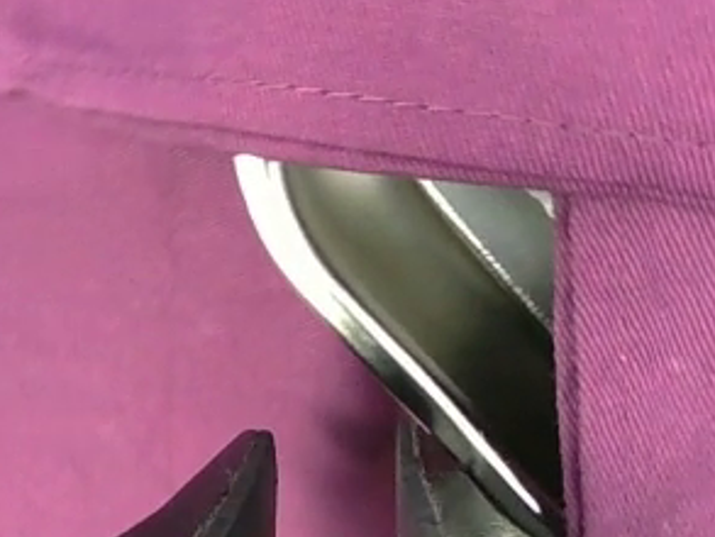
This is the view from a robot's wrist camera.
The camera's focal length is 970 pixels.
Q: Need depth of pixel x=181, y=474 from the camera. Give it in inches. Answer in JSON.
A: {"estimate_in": 6.8}
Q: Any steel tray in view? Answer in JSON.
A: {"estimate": true}
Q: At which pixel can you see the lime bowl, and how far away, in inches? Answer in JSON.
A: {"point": null, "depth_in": null}
